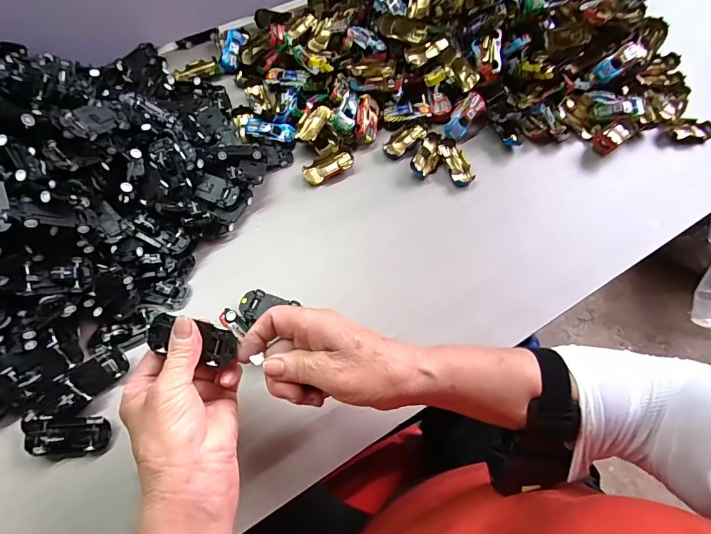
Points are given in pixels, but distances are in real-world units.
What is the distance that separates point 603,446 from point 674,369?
78mm

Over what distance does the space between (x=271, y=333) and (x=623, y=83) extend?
582mm

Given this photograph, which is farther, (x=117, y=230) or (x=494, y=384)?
(x=117, y=230)

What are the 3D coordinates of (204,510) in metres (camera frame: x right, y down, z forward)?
(-0.094, 0.151, 0.246)

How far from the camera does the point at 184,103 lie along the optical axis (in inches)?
20.20

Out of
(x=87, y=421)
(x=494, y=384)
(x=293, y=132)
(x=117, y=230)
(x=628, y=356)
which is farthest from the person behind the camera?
(x=293, y=132)

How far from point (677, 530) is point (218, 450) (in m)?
0.254

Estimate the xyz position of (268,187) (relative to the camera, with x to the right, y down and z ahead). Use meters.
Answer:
(-0.105, -0.096, 0.481)

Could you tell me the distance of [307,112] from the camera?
1.635ft

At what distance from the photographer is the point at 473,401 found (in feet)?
0.925

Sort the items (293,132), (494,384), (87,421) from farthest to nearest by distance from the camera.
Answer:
(293,132)
(87,421)
(494,384)

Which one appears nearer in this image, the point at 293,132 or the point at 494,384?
the point at 494,384

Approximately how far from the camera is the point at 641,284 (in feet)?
3.814

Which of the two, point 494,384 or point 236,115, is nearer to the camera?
point 494,384

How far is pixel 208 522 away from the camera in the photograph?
0.816ft

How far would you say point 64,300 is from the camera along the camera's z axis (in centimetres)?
35.7

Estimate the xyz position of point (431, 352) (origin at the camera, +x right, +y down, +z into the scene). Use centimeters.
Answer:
(5.5, 6.2, 28.7)

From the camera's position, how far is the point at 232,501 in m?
0.265

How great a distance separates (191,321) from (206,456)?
9.1 cm

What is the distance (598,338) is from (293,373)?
1.133m

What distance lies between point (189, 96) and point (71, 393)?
0.378m

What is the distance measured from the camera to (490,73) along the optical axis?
1.583ft

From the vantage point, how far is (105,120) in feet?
1.305
